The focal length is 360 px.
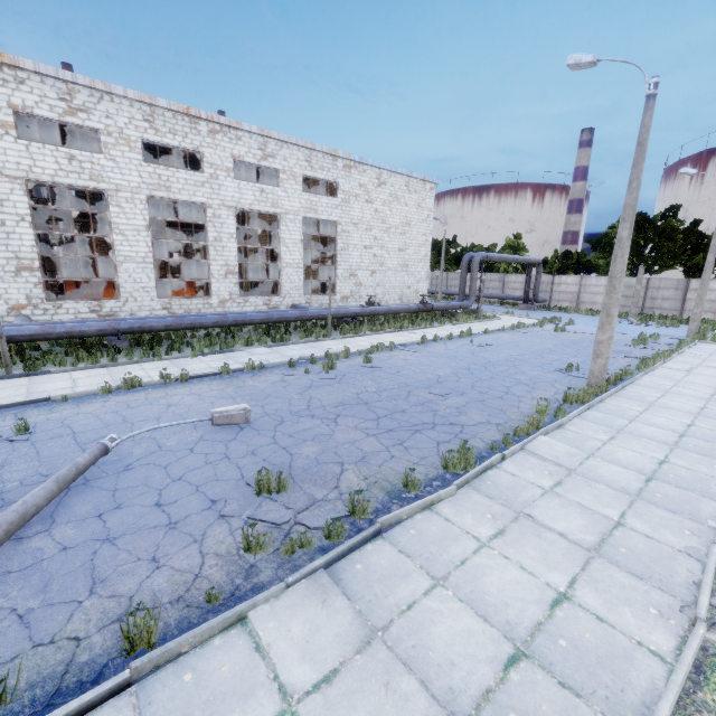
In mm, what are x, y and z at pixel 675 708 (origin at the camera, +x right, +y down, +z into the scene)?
(2729, 3018, 3080)

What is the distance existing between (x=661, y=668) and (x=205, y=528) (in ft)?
17.4

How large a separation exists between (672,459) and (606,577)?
456 cm

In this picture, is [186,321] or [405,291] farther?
[405,291]

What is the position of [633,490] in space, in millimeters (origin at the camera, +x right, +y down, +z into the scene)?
(4802, 2309, 6234)

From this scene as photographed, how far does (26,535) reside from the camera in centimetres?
481

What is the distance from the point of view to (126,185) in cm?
1727

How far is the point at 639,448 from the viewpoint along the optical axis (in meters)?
7.81

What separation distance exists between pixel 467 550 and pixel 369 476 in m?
2.13

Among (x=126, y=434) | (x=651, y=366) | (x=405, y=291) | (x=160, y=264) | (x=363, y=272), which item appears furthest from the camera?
(x=160, y=264)

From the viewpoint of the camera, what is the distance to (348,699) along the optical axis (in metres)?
3.07

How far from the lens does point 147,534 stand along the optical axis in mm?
4891

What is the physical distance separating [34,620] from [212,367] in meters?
9.86

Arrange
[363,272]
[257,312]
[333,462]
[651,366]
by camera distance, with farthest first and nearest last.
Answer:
1. [363,272]
2. [257,312]
3. [651,366]
4. [333,462]

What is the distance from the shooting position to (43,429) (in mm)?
7867

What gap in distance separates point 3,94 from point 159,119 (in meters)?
5.61

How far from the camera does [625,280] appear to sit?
35500 mm

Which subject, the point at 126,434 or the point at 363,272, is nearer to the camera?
the point at 126,434

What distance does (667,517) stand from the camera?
5.55 meters

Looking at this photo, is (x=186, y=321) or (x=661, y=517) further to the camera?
(x=186, y=321)

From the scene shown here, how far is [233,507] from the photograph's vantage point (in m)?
5.45

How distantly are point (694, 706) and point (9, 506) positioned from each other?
27.8 feet

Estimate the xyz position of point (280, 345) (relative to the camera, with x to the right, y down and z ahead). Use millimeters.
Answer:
(-3672, -608, 16906)
